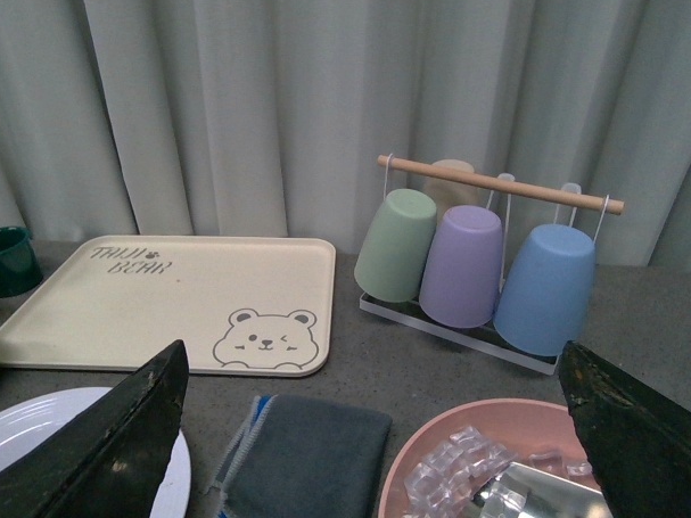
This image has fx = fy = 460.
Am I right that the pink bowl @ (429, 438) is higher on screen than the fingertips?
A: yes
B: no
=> B
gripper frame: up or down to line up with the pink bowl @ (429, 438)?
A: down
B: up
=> A
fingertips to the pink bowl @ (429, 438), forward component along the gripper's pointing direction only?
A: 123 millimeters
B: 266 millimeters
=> A
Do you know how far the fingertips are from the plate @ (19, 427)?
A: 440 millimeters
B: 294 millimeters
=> A
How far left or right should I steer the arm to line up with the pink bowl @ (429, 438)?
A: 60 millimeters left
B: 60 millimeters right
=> B
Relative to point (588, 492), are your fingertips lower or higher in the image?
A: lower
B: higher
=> B
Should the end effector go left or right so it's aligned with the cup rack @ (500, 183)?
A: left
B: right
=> B
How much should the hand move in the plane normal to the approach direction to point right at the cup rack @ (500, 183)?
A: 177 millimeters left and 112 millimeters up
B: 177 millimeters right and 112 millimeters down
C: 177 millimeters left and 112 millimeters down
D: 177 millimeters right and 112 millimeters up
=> B
